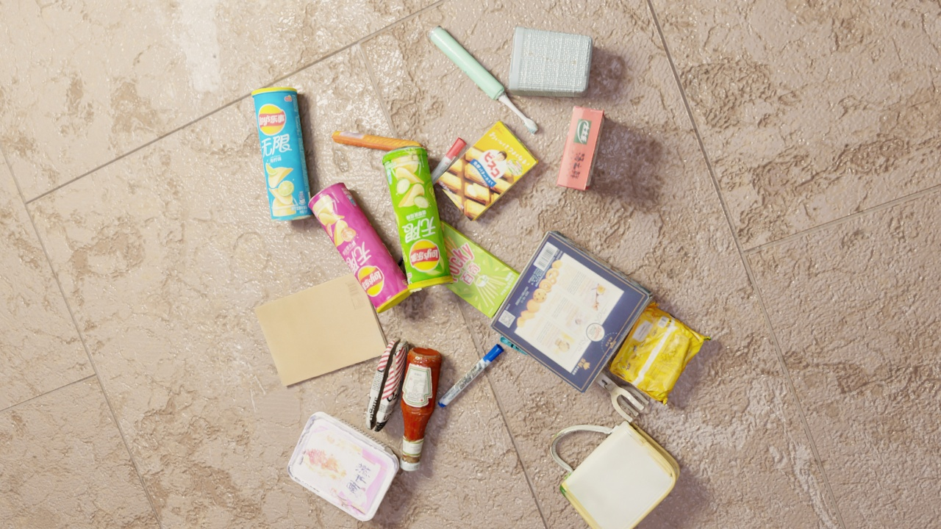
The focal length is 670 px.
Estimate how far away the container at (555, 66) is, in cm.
98.0
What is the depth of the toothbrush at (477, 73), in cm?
103.3
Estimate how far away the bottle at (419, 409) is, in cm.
111.5
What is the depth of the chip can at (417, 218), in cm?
104.0
